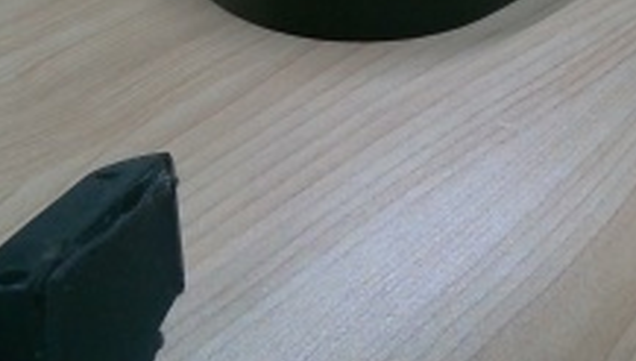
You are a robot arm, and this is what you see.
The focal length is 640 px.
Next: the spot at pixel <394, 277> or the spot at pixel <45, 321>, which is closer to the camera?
the spot at pixel <45, 321>

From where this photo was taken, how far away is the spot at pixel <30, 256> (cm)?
~7.0 cm

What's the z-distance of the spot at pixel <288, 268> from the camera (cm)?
~16.3 cm

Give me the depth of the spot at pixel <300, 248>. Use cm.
~16.7 cm

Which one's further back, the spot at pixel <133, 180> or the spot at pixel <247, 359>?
the spot at pixel <247, 359>

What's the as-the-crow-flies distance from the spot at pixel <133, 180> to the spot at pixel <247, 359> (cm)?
~7.5 cm

